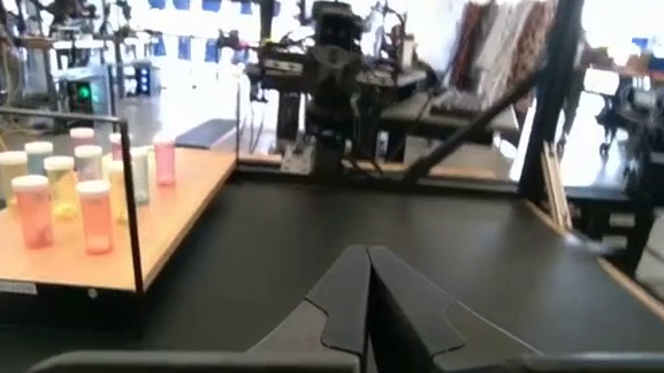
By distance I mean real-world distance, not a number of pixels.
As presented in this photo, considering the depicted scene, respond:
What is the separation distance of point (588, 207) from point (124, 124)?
0.767m

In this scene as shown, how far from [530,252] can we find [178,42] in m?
4.664

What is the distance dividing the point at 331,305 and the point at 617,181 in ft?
3.177

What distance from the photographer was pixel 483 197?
30.35 inches

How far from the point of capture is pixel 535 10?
454.0 cm

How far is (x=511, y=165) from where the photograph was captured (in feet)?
2.928

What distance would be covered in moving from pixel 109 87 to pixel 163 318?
16.114 feet

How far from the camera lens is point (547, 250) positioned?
0.580 metres

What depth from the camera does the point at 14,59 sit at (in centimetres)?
406.6

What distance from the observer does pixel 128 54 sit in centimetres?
460.1

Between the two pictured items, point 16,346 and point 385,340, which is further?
point 16,346

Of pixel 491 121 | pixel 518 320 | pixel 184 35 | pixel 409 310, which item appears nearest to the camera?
pixel 409 310

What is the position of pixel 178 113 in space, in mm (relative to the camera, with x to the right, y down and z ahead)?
(-1636, -777, 4594)

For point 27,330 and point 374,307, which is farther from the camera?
point 27,330

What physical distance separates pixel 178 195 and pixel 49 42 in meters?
4.732

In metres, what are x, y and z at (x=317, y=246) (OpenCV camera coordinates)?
(-0.018, 0.073, 0.534)

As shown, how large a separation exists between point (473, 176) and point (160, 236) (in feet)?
1.969

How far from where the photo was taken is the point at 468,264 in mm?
521

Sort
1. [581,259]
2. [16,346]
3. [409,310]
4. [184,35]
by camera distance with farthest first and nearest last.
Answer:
[184,35] > [581,259] > [16,346] > [409,310]

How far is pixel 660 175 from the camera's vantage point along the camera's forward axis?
77.9cm

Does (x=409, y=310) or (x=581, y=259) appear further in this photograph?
(x=581, y=259)

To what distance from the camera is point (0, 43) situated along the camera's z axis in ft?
12.762

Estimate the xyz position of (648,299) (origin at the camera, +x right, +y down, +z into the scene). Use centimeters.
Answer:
(34.5, 12.4, 47.5)
